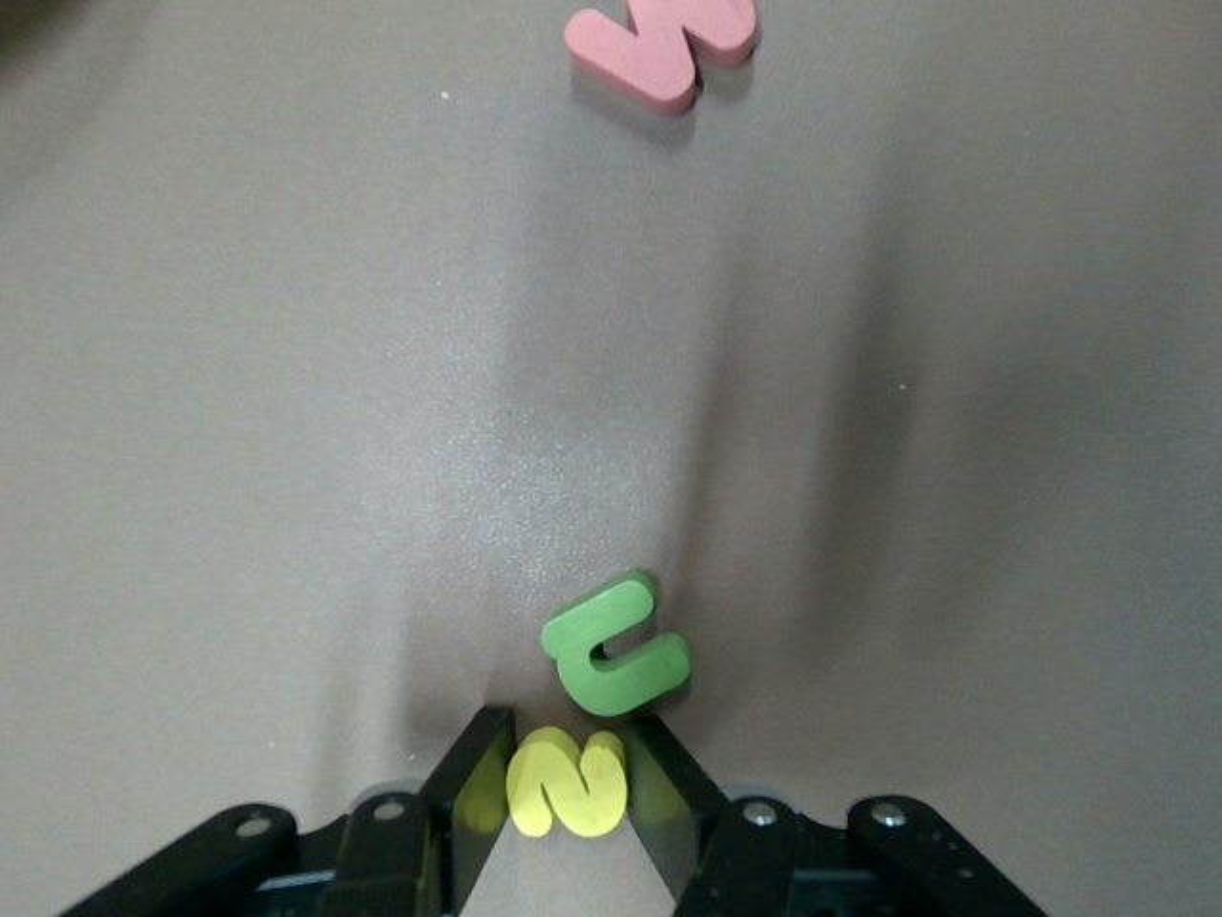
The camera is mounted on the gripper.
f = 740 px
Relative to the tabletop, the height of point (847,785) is 0.0 centimeters.
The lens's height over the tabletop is 14.8 centimeters.
